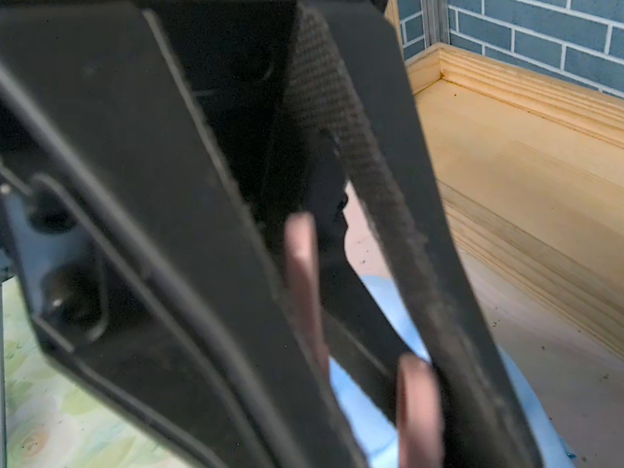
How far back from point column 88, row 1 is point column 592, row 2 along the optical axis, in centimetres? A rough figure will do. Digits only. 46
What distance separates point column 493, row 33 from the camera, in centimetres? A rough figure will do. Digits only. 69
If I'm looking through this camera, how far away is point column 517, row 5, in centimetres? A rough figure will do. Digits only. 63
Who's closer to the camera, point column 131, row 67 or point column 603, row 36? point column 131, row 67
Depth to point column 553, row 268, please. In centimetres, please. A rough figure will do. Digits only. 37
